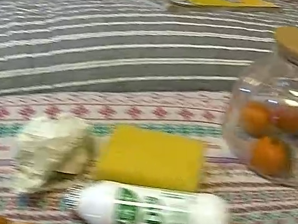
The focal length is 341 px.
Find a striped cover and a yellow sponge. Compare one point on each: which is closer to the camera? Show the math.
Striped cover: pixel (26, 49), depth ~ 40.2 cm
Yellow sponge: pixel (152, 157), depth ~ 28.0 cm
Depths: 28.0 < 40.2
Answer: yellow sponge
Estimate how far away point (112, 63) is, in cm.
39.8
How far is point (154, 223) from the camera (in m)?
0.235
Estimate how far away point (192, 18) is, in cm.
43.3
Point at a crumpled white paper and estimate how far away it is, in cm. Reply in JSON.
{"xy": [53, 149], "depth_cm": 27.6}
